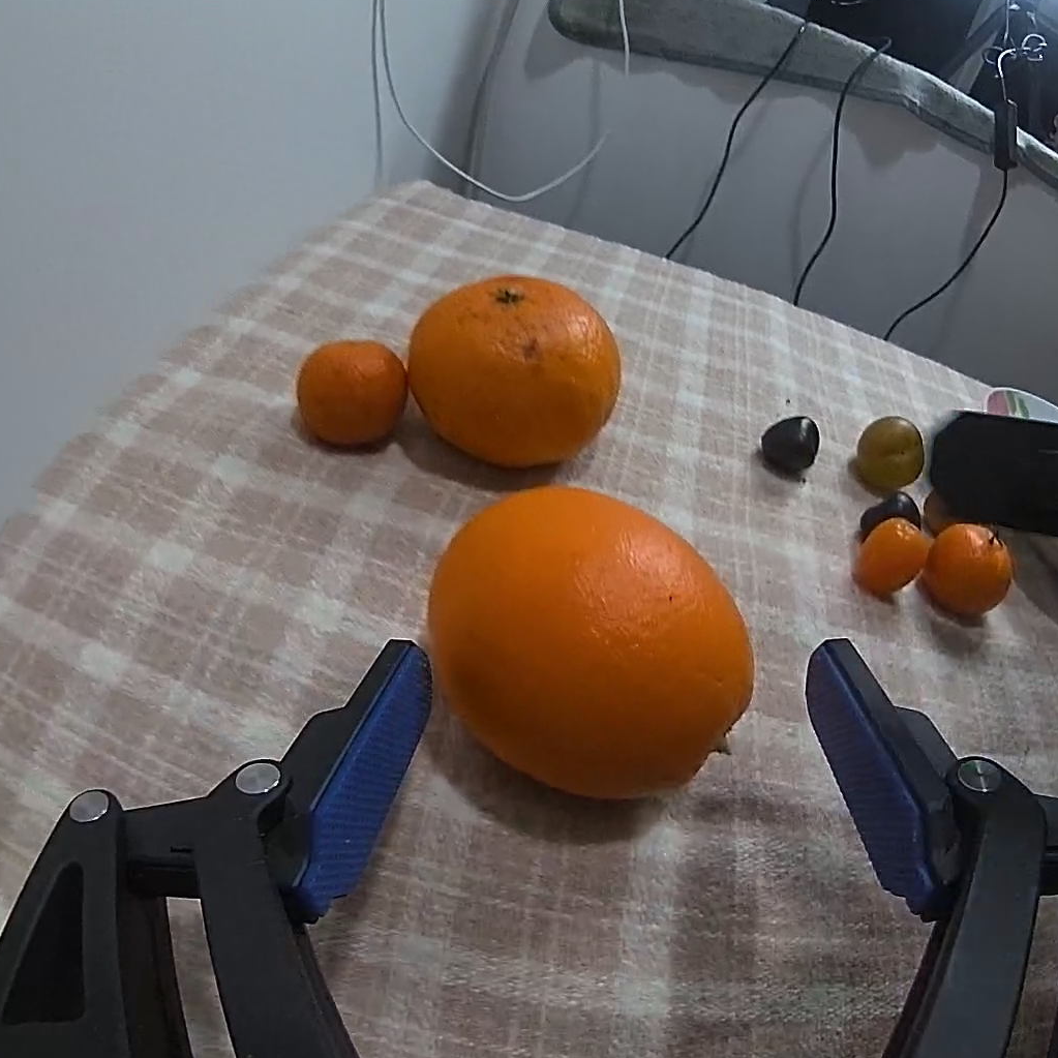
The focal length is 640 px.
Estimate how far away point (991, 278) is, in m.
0.542
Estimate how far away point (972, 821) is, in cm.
6.4
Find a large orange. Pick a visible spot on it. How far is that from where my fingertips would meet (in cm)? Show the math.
Where the fingertips would meet: at (619, 648), depth ≈ 13.1 cm
Large orange: at (590, 645), depth ≈ 11.2 cm
Forward = object depth - fingertip depth = 11.2 - 13.1 = -1.9 cm
Right of the fingertips ≈ -0.5 cm
Down from the fingertips ≈ -0.5 cm
Total distance = √(forward² + right² + down²) = √((-1.9)² + (-0.5)² + (-0.5)²) = 2.0 cm
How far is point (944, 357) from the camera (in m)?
0.608
